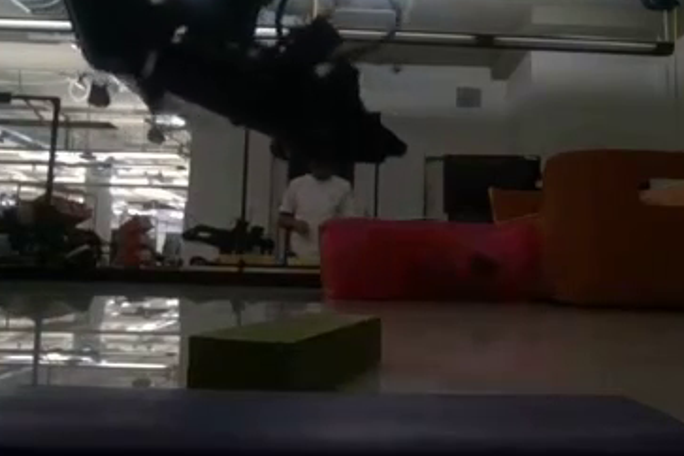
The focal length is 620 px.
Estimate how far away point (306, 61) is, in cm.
51.3
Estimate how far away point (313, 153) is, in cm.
57.2
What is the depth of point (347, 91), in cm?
45.5
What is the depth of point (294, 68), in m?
0.51
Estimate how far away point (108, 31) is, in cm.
45.1
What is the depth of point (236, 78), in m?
0.51
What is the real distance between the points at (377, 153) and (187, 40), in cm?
17.9
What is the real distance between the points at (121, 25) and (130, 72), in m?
0.05
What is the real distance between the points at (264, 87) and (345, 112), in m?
0.09
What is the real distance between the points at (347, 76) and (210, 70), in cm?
11.5
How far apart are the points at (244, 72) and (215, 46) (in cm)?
3.1
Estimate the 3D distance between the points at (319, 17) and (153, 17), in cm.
13.5
